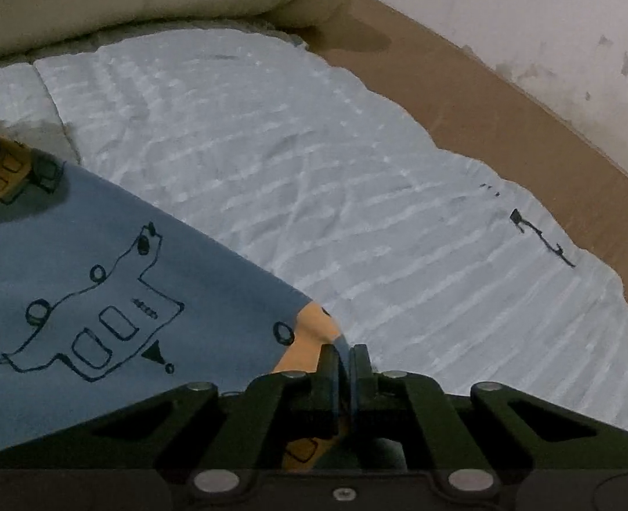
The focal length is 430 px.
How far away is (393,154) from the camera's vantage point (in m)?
0.34

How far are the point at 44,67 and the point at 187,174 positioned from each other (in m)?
0.21

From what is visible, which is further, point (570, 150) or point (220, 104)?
point (570, 150)

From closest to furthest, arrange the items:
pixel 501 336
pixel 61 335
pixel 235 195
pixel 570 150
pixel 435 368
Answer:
pixel 61 335 → pixel 435 368 → pixel 501 336 → pixel 235 195 → pixel 570 150

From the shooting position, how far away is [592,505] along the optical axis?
0.04 metres

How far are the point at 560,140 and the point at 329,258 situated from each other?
755 mm

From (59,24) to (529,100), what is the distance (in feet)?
3.20

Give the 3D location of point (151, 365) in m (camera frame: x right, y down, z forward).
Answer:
(-0.058, 0.038, 0.143)

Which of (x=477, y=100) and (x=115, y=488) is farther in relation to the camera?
(x=477, y=100)

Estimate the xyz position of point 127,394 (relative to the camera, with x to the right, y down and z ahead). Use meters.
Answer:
(-0.064, 0.047, 0.133)

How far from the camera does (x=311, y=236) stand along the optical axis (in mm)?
242

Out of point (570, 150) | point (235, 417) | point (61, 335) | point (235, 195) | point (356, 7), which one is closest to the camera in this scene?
point (235, 417)

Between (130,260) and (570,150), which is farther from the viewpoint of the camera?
(570,150)

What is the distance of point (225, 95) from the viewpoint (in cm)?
33.6

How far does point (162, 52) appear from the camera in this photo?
1.221ft

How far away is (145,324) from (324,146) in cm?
20.6

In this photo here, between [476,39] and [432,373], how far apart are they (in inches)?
46.05

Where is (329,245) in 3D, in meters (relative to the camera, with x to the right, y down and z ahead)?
(0.008, -0.005, 0.241)

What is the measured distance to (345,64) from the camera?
0.66 meters

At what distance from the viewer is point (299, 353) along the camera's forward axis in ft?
0.49

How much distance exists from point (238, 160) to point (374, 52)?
1.978 feet

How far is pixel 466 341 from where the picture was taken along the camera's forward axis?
21.6cm

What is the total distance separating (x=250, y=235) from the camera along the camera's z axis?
0.23 meters
